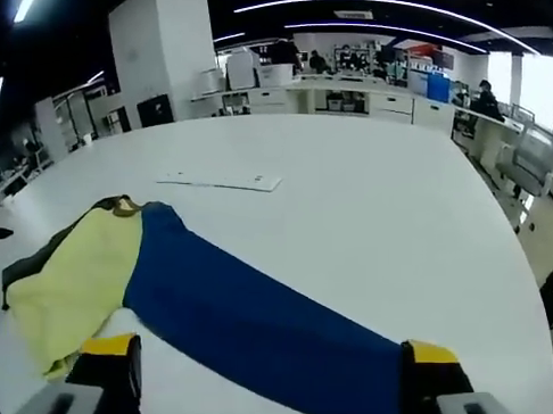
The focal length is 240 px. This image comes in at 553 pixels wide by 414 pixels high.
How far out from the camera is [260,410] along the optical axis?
12.7 cm

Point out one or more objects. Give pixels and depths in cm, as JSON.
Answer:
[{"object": "blue sleeve", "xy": [255, 323], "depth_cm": 19.6}]

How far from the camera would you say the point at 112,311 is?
20.7 centimetres

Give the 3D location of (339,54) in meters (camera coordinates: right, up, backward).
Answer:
(1.546, 3.740, -4.831)

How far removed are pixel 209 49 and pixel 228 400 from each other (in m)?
3.687

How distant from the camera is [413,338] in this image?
163 millimetres

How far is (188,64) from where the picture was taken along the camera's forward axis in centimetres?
250.1

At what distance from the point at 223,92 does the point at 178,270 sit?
242.1 cm

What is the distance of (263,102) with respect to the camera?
2187 millimetres

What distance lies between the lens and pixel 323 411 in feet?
0.398

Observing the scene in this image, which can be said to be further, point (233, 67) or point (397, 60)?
point (397, 60)

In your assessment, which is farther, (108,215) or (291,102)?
(291,102)

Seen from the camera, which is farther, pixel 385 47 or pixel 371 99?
pixel 385 47

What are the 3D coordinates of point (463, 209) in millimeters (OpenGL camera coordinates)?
(313, 4, -313)

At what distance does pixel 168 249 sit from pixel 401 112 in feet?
6.875

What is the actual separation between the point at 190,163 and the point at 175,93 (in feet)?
7.973

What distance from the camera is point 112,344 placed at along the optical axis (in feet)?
0.239

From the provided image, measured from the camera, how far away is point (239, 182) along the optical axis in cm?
43.4
